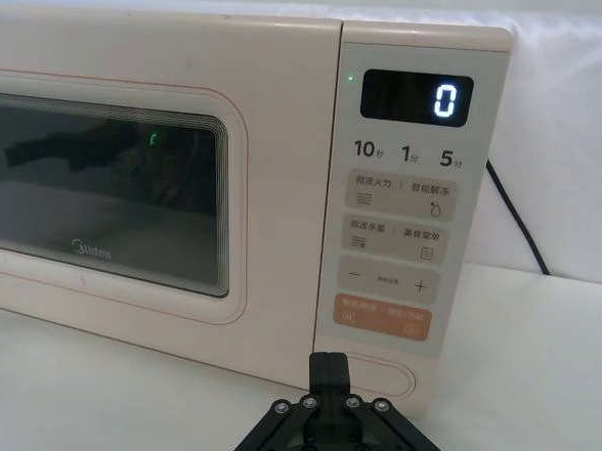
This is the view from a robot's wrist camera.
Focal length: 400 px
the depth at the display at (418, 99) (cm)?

19.9 cm

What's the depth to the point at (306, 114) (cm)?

21.8 cm

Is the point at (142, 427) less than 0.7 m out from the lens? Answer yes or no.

yes

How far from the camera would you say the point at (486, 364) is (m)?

0.345 m

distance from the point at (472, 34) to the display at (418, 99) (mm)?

37 mm

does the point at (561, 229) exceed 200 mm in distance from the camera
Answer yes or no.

yes

